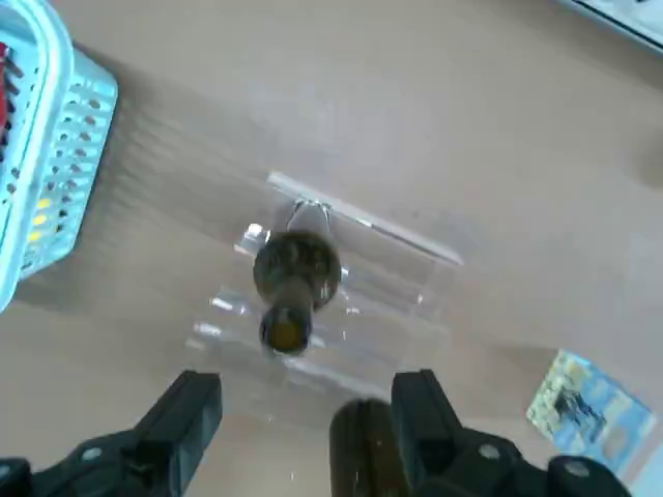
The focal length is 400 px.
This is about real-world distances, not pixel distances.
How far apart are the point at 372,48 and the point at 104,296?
496mm

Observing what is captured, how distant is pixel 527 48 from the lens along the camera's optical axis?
518 mm

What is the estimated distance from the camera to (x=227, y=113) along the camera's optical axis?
517mm

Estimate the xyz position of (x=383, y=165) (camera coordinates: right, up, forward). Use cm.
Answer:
(6.6, 11.8, 54.1)

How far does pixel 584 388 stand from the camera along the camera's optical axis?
554 millimetres

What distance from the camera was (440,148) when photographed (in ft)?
1.773

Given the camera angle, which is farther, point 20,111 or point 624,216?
point 624,216

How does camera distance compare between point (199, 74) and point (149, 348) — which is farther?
point (149, 348)

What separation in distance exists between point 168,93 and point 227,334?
336 mm

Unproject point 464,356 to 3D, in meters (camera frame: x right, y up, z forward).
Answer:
(0.198, -0.158, 0.609)

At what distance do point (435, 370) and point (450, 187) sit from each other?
27.5cm

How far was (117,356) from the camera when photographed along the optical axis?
581 mm

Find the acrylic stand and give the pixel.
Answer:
(342, 300)

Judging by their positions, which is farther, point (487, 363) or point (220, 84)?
point (487, 363)

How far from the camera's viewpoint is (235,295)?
56.9cm

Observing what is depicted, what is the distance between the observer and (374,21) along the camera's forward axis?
502mm

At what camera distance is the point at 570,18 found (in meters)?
0.513

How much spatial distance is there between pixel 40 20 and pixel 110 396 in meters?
0.494
